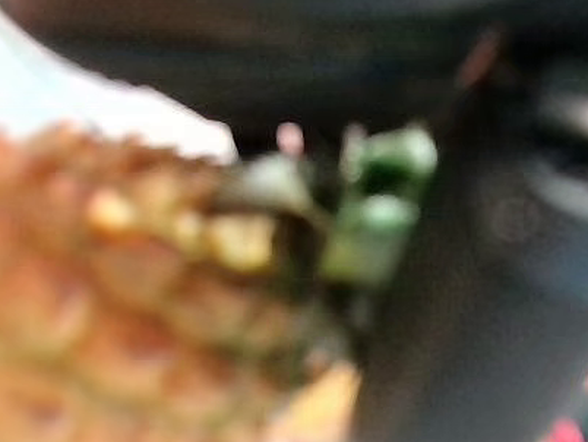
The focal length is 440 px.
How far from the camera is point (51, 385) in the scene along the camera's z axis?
0.261 ft

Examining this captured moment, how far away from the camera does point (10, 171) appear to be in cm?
8.2

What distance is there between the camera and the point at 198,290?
8.5 centimetres

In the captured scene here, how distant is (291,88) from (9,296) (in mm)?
56

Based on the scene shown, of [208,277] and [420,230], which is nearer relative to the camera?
[420,230]

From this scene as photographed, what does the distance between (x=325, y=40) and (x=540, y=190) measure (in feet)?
0.098

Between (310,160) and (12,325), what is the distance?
5.7cm

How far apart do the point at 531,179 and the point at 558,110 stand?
0.037ft

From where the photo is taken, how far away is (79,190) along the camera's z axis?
0.280 ft

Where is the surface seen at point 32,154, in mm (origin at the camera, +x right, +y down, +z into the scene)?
(-45, -11, 87)

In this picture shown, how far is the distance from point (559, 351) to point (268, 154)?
0.062 m

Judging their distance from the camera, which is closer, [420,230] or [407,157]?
[420,230]

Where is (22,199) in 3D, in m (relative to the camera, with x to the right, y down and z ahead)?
(-0.044, -0.003, 0.081)

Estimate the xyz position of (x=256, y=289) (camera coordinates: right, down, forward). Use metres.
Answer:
(-0.007, 0.013, 0.085)

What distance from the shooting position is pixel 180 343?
0.087 metres

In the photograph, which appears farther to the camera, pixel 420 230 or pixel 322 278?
pixel 322 278

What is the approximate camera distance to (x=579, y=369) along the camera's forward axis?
46mm

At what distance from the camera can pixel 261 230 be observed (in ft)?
0.282

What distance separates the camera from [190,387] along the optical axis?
0.284ft

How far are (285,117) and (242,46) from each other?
0.018 m

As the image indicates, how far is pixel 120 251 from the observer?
0.085 m
